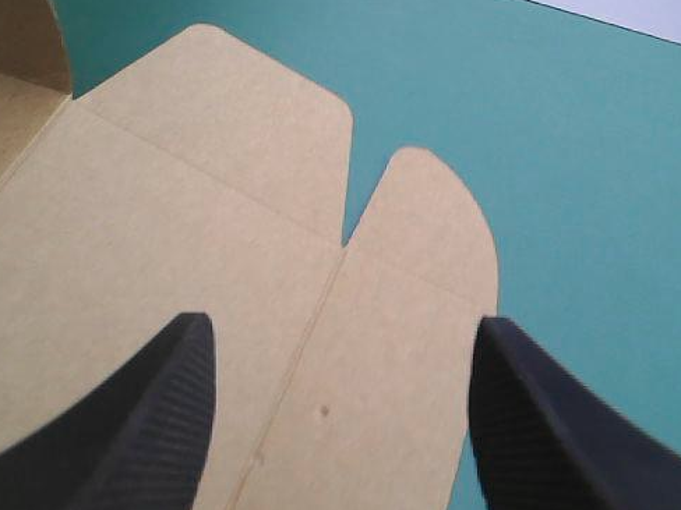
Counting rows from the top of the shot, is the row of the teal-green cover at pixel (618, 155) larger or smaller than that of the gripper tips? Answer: Smaller.
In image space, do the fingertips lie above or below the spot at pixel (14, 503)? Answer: Above.
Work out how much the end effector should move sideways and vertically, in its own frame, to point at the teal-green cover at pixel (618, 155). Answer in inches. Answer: 8.1 in to the right / 3.5 in down.
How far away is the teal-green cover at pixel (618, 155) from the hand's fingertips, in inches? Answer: Roughly 17.3 in.
